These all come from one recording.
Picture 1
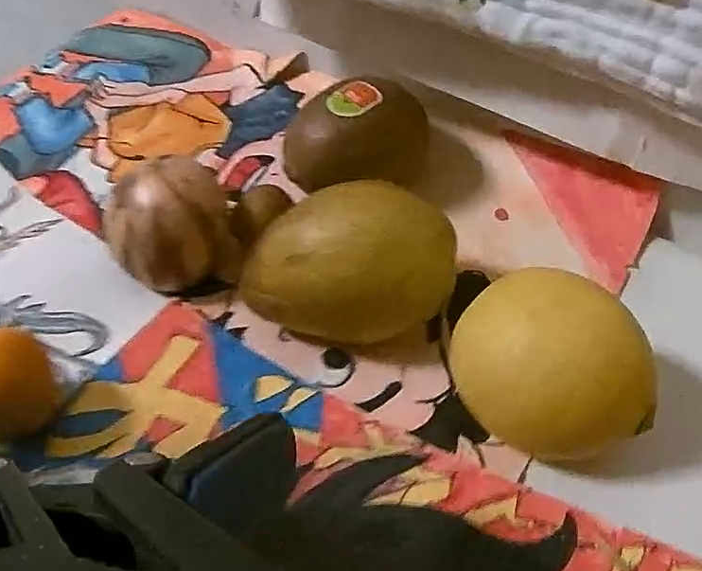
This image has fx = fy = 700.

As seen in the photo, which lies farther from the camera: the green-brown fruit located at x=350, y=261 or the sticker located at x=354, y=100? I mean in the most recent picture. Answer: the sticker
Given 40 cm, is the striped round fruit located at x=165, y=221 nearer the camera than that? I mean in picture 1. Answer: yes
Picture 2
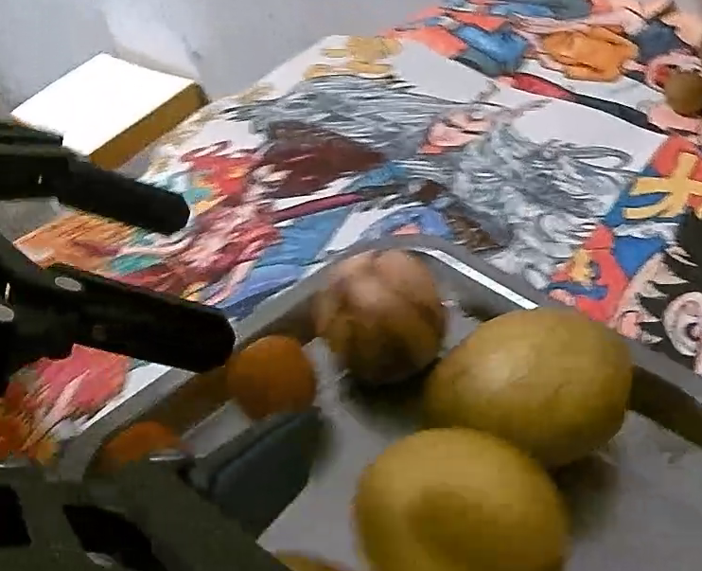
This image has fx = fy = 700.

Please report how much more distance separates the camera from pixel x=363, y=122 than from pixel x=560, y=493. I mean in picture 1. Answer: 7.7 cm
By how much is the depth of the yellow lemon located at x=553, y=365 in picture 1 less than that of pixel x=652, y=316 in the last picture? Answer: 9.1 cm
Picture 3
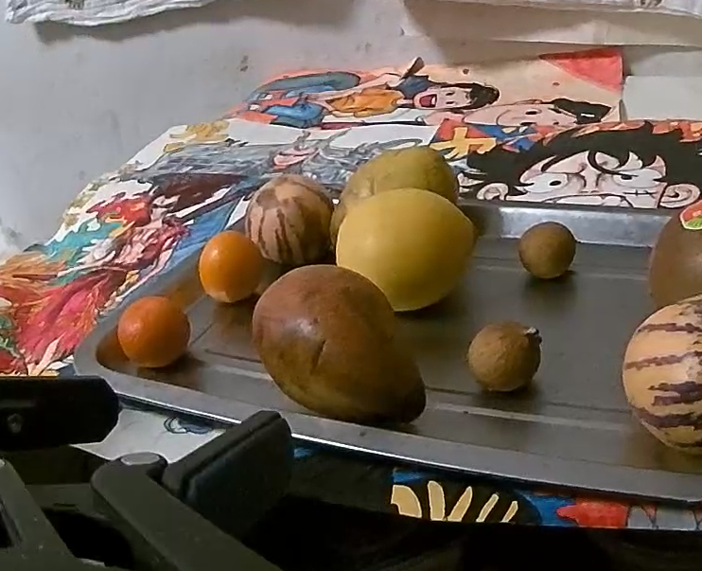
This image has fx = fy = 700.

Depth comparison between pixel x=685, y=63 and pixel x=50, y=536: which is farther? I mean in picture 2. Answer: pixel x=685, y=63
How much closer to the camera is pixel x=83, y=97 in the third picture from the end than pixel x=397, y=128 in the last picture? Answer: 19.1 cm
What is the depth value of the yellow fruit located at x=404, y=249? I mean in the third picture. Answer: 30.5 cm
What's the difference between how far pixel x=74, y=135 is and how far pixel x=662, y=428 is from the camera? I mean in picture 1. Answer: 12.8 cm
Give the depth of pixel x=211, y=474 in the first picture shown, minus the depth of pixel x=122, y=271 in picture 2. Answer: -26.1 cm
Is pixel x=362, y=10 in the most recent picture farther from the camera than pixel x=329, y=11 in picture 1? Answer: yes
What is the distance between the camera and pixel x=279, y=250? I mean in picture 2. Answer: 35.0 cm
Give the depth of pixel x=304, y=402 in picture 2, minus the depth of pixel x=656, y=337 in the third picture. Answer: 5.5 cm
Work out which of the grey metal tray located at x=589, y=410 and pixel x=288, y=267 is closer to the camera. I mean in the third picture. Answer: the grey metal tray located at x=589, y=410
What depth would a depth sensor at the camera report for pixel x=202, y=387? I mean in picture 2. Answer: 28.1 cm
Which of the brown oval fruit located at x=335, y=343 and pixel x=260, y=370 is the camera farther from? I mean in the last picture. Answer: pixel x=260, y=370
